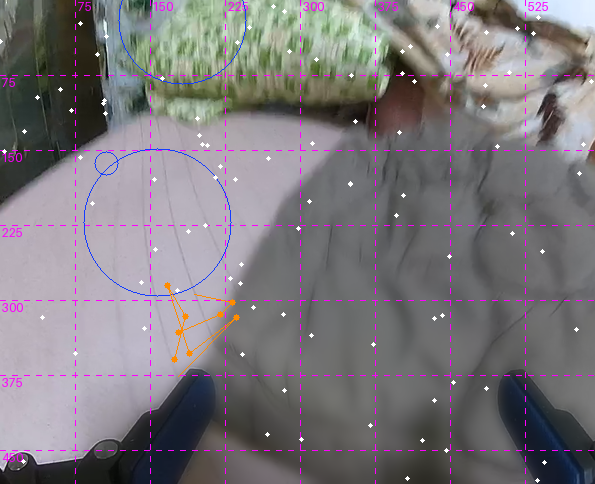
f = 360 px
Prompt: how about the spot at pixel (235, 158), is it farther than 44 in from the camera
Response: No

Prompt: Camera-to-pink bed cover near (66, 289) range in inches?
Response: Around 11.8 in

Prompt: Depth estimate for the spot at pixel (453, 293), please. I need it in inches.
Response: Around 6.8 in

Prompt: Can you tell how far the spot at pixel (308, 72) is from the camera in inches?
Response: Around 22.0 in

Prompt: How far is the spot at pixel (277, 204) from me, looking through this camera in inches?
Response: Around 16.5 in

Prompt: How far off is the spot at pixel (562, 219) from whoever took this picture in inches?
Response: Around 8.0 in

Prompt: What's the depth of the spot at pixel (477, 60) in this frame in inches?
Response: Around 21.1 in

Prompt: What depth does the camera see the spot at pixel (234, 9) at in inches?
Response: Around 23.6 in

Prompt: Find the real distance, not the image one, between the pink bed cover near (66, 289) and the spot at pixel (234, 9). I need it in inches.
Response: Around 23.2 in

